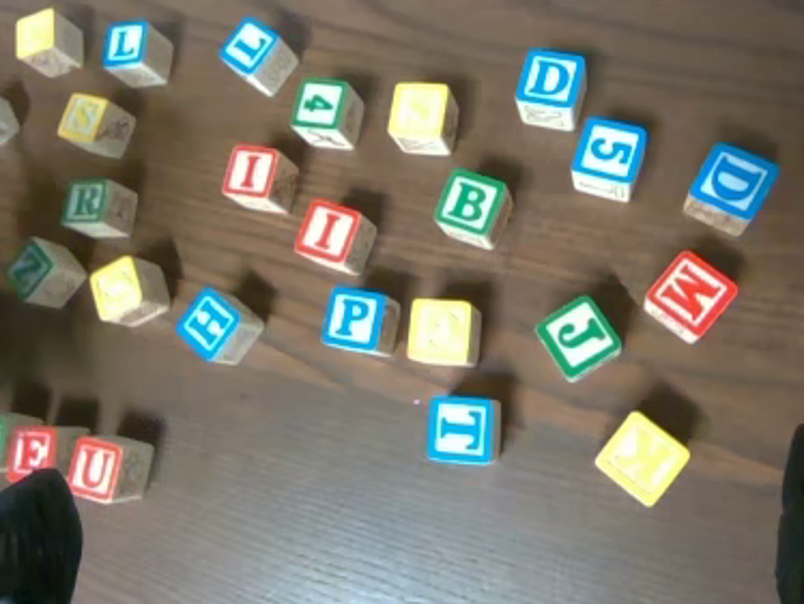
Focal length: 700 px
Question: To close the horizontal gap between the yellow cube near column 643, row 458 and the gripper by moving only the gripper, should it be shifted left or right?
Answer: right

Question: Cropping away the lower part of the picture bit by bit, which of the yellow cube near column 643, row 458 or the block near column 729, row 188 is the last to remain?
Answer: the block

Question: Suppose another picture is butted against this photo's left edge. Is the block near column 729, row 188 nearer that shared border than the opposite edge?
Answer: no

